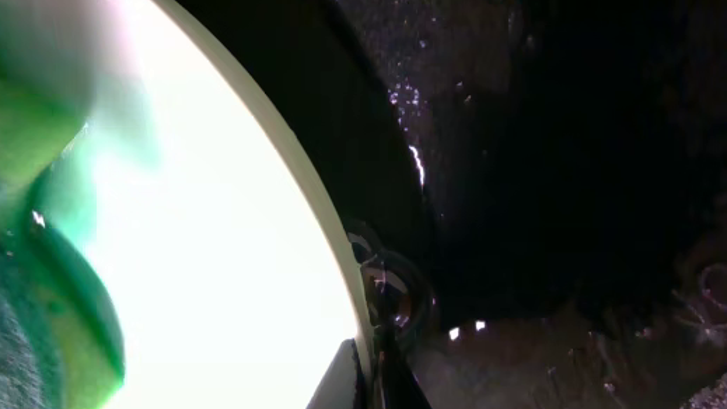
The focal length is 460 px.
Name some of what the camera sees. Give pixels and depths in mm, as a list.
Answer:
- wet tray (590, 170): 73 mm
- sponge (2, 308): 122 mm
- plate (227, 226): 101 mm

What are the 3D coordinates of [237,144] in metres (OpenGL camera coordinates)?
(-0.025, 0.012, -0.091)

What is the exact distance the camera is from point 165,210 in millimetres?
105

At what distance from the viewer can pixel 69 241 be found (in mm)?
123

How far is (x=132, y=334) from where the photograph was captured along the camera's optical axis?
13.1cm

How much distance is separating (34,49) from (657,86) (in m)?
0.12

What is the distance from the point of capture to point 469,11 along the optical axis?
0.230 feet

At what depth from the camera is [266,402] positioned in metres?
0.12

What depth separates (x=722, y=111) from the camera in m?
0.06

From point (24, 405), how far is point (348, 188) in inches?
5.05

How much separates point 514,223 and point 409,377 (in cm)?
3.2

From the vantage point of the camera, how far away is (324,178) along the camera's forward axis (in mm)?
90

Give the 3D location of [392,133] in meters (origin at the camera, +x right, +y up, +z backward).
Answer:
(0.005, 0.013, -0.083)

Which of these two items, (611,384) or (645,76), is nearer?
(645,76)

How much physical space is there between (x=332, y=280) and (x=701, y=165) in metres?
0.07

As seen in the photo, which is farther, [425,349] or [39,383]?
[39,383]

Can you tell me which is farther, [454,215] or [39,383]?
[39,383]

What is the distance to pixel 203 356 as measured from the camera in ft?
0.40
